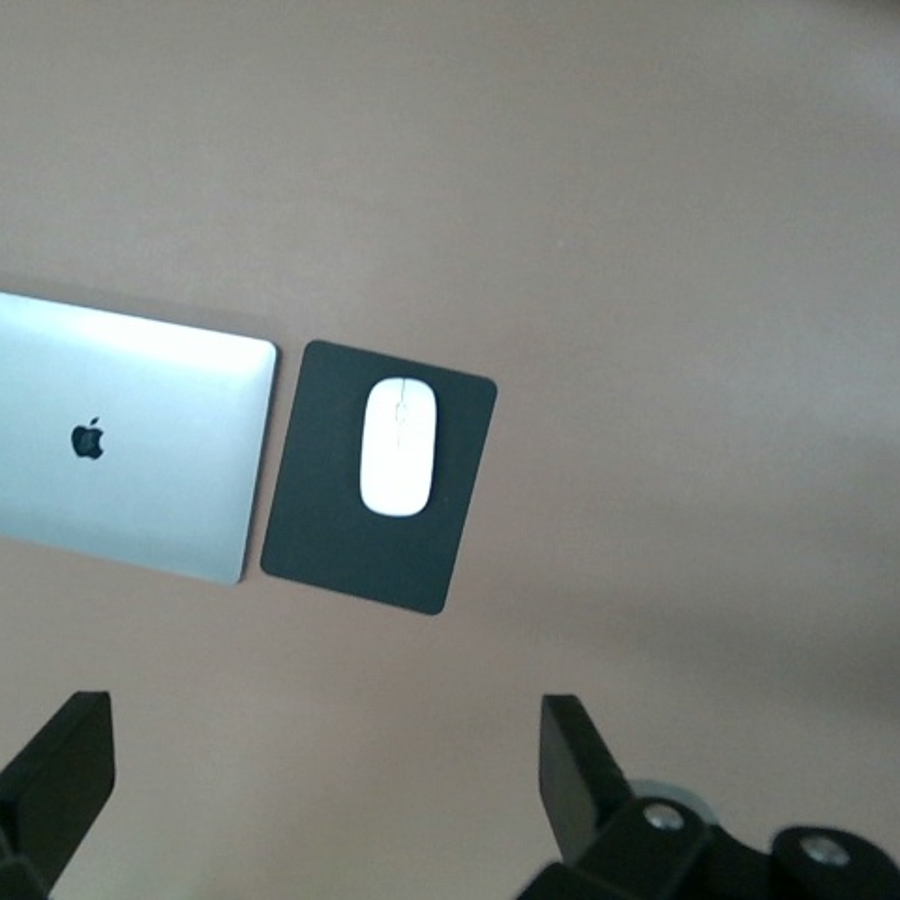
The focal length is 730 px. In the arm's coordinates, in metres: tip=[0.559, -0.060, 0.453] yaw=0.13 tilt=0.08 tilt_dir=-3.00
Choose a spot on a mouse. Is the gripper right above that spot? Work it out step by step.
Mouse: at (400, 407)
Spot straight below the gripper: (401, 486)
Offset right in the picture ≈ -0.001 m
Offset up in the picture ≈ 0.065 m
Picture right, in the arm's axes = (cos(yaw), sin(yaw)) = (cos(0.13), sin(0.13)) = (0.992, 0.130)
Picture up, in the arm's axes = (-sin(yaw), cos(yaw)) = (-0.130, 0.992)
Move = offset right * picture right + offset up * picture up = -0.001 * (0.992, 0.130) + 0.065 * (-0.130, 0.992) = (-0.009, 0.064) m
New position = tip + move = (0.559, -0.060) + (-0.009, 0.064) = (0.550, 0.004) m
Length of the move = sqrt((-0.009)^2 + 0.064^2) = 0.065 m
Lined up (within 0.02 m)? 0.065 >= 0.02, so no
